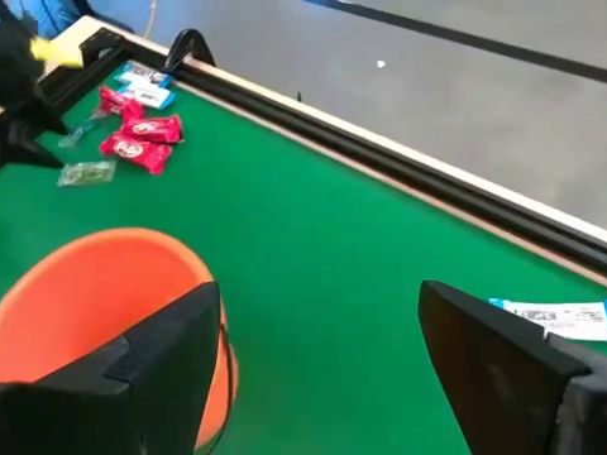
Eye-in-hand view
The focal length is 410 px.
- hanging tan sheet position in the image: Not found
- the orange bucket @ (92, 303) depth value: 310 millimetres
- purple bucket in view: False
- depth separation the surface at (526, 210) to the surface at (447, 70): 1341 millimetres
